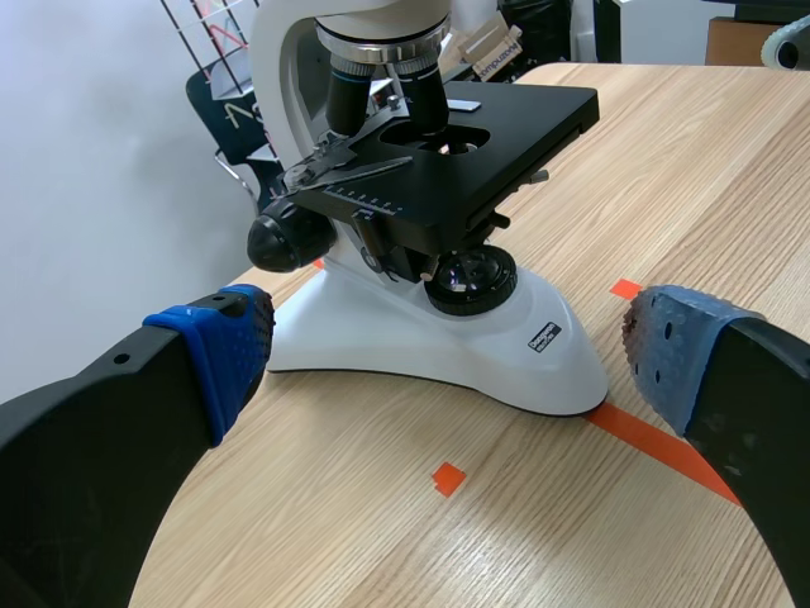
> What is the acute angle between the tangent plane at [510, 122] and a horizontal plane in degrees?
0°
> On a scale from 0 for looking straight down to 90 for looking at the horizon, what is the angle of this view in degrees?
50°
